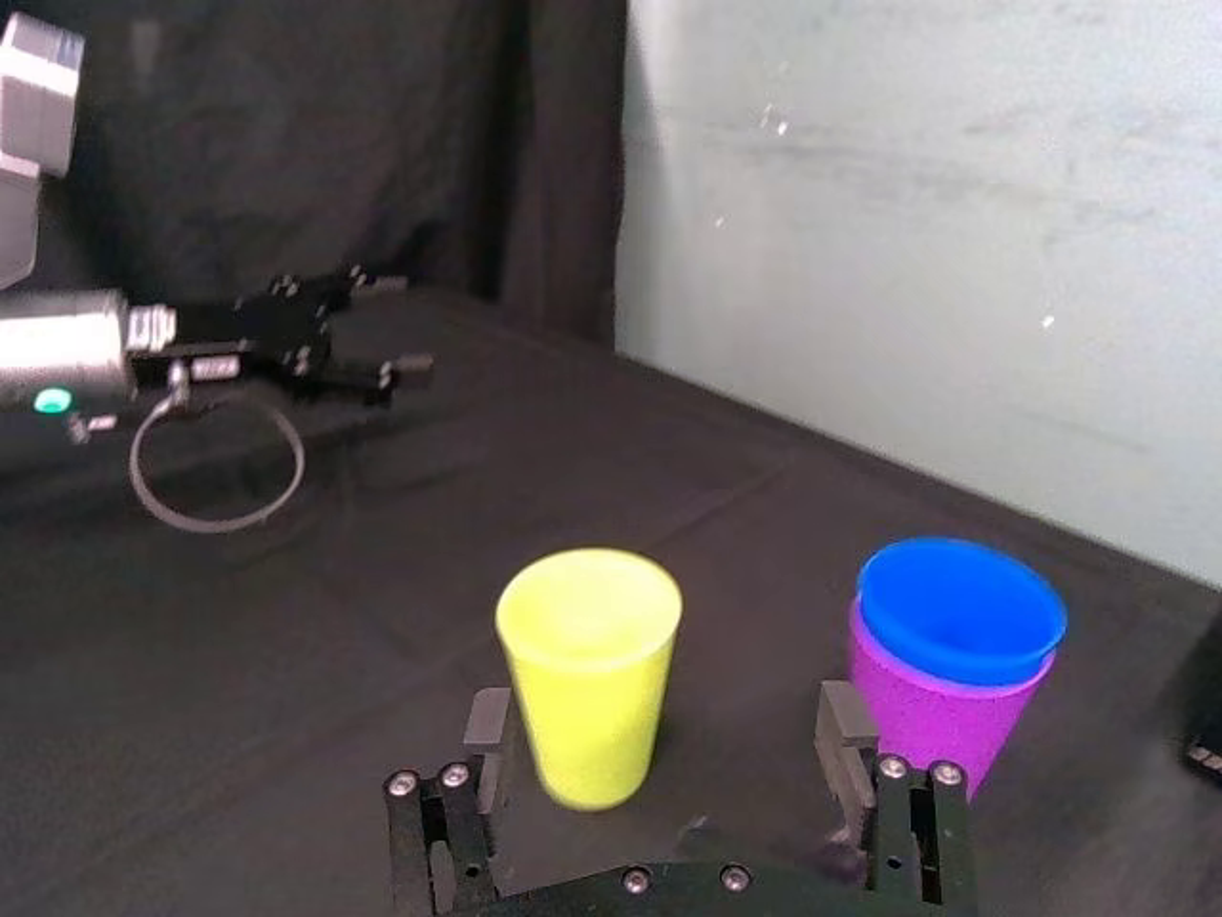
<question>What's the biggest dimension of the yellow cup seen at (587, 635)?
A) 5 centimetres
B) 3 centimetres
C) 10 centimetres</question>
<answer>C)</answer>
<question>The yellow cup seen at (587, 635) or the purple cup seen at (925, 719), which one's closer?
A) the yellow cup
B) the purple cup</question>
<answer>B)</answer>
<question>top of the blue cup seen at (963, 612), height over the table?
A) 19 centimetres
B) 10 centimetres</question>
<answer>B)</answer>
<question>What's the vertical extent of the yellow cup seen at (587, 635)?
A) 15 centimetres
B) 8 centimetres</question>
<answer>B)</answer>
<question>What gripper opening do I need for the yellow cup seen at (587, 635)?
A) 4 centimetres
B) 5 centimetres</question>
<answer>B)</answer>
